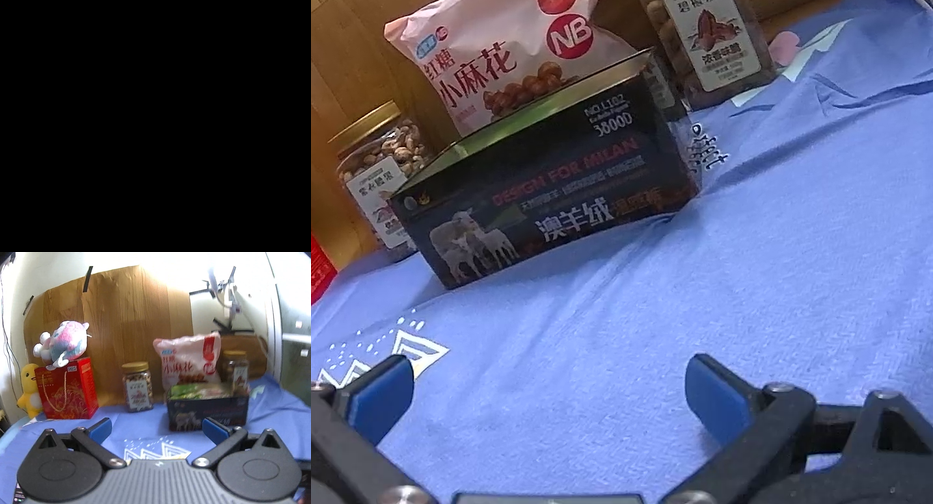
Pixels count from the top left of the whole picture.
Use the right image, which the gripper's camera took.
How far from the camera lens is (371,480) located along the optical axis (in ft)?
0.184

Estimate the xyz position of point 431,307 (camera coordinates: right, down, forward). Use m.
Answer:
(-0.133, 0.040, 0.321)

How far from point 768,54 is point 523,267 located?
0.977 feet

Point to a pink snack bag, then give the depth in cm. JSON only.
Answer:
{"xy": [508, 31], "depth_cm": 41.6}

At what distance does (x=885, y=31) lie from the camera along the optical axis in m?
0.354

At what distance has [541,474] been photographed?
0.560ft

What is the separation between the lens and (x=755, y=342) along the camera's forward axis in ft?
0.590

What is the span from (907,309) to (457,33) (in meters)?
0.438

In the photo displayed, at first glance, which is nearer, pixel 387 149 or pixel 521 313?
pixel 521 313

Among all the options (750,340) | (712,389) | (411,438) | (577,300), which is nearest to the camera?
(712,389)

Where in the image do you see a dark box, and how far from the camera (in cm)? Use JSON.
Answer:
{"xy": [555, 193], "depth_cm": 29.7}

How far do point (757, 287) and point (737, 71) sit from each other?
279mm

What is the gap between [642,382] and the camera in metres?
0.190

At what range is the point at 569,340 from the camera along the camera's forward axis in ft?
0.763

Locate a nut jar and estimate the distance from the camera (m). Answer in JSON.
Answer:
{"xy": [378, 168], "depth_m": 0.445}

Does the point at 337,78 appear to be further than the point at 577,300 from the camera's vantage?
Yes

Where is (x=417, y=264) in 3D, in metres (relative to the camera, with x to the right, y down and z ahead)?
(-0.196, 0.013, 0.439)

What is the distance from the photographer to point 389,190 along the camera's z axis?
45.5cm

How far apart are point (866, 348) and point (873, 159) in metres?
0.129

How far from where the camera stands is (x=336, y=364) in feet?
1.044
